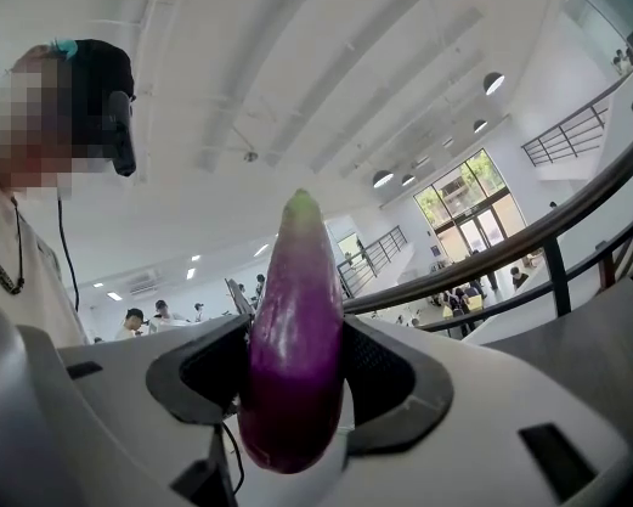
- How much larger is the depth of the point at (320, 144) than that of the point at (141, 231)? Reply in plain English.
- That's about 1.87 meters.
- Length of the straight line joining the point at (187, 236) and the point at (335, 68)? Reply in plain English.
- Estimated: 3.47 meters.
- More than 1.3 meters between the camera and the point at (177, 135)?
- yes
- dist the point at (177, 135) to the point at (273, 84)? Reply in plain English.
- About 1.57 meters, straight-line.
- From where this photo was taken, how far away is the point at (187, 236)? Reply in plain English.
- I'd estimate 2.23 meters.
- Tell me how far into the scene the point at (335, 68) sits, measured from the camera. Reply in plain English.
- About 2.06 meters.
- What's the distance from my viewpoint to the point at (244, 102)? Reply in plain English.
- Looks like 1.95 meters.
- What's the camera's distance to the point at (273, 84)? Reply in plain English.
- That's 1.93 meters.
